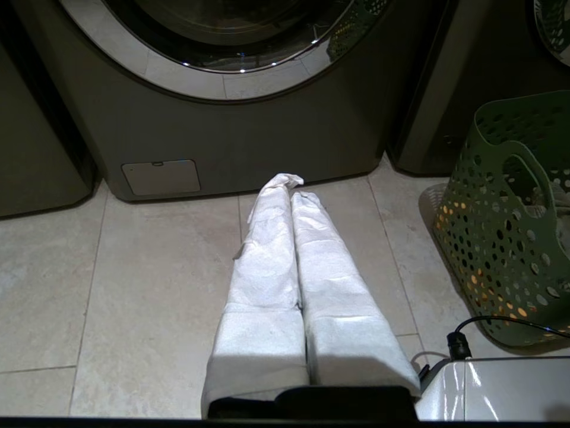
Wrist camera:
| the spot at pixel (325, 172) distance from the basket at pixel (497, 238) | 355 mm |
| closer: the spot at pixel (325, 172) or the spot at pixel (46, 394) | the spot at pixel (46, 394) |
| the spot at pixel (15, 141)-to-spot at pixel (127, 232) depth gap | 180 mm |
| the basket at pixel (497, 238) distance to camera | 643 mm |
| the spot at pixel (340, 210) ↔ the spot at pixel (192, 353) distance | 449 mm |
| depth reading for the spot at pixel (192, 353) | 693 mm |
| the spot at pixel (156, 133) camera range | 689 mm |
